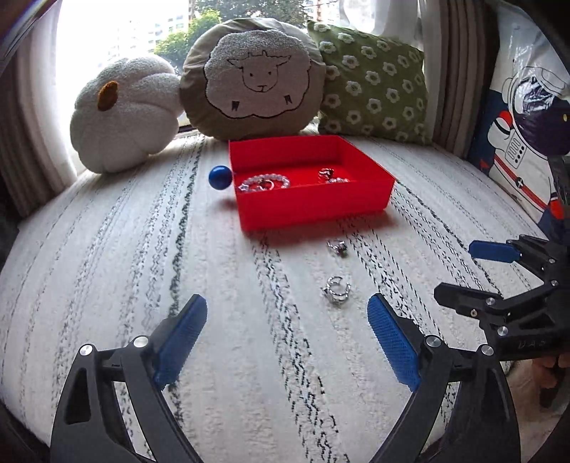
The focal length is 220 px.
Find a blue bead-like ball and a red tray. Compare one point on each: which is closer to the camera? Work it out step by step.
Blue bead-like ball: at (220, 176), depth: about 27.0 cm
Red tray: at (298, 158), depth: about 37.5 cm
Comparison: 27.0 < 37.5
Closer: blue bead-like ball
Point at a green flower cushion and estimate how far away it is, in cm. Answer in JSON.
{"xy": [374, 94], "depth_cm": 45.7}
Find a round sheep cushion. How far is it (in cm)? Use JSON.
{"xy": [252, 79], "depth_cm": 38.0}
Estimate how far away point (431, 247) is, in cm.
23.1
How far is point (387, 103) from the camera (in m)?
0.468
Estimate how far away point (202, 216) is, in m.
0.275
